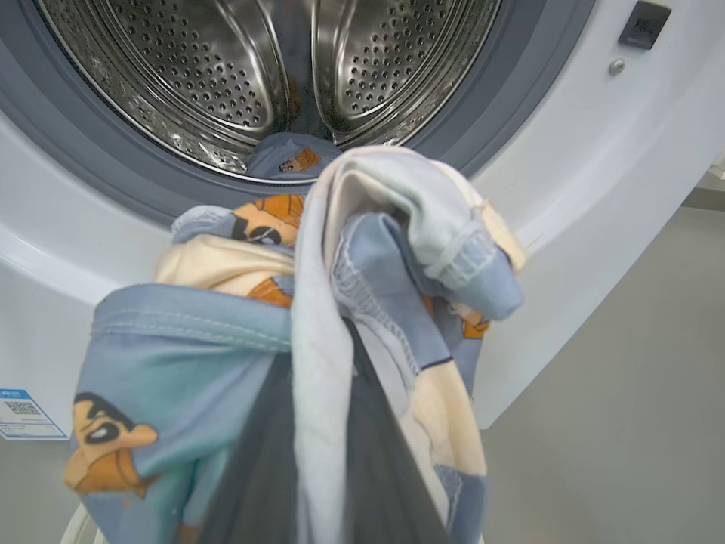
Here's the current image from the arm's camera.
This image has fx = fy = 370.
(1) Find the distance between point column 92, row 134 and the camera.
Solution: I'd estimate 7.7 in.
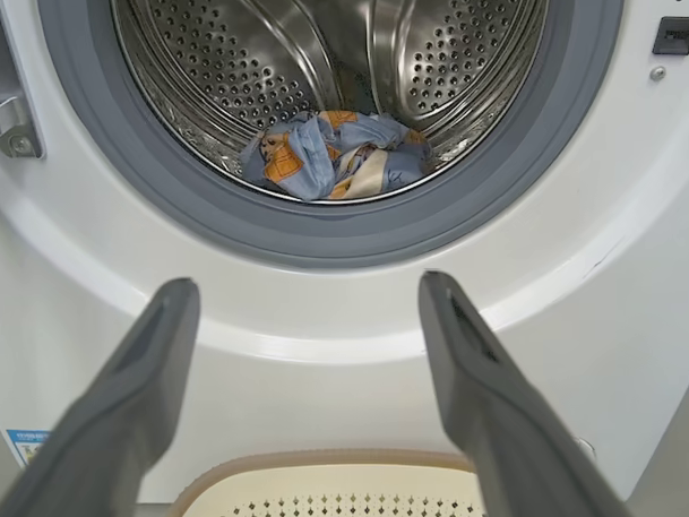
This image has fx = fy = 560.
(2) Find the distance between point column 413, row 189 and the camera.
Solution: I'd estimate 15.5 in.
